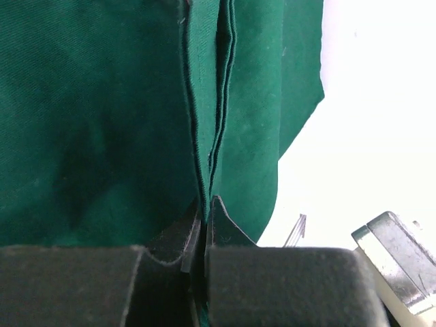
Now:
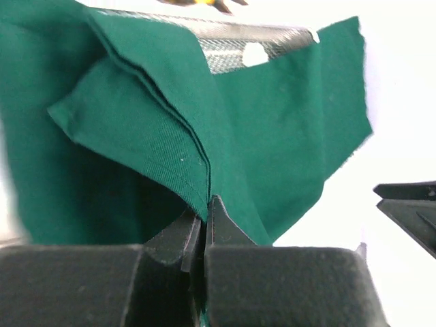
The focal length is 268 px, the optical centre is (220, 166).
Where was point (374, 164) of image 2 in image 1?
[321, 135]
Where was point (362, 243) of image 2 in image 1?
[302, 215]
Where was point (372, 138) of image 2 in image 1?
[322, 104]
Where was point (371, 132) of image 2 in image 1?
[323, 97]
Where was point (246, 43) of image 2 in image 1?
out of view
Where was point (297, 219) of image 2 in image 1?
hidden
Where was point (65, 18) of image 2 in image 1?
out of view
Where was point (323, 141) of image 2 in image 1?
[278, 135]
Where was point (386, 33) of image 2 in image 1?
out of view
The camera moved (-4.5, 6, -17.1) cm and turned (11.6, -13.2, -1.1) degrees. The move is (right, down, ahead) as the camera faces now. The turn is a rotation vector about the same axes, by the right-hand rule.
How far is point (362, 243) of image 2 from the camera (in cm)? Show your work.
Match in image 1: (302, 215)
Lens distortion: small
With the camera's turn undone = (302, 215) rotated by (-11.6, 13.2, 1.1) degrees = (383, 286)
Disparity in y = 286 − 243 = 43 px
Pixels from centre = 286 − 166 = 120 px
Depth = (focal length × move down − pixels from centre × move ahead) ÷ disparity = (268 × 6 − 120 × (-17.1)) ÷ 43 = (1608 − (-2052)) ÷ 43 = 3660 ÷ 43 = 85.1 cm
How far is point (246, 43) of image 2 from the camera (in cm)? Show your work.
Match in image 1: out of view, so can't triangulate
Estimated depth ≈ 35.9 cm
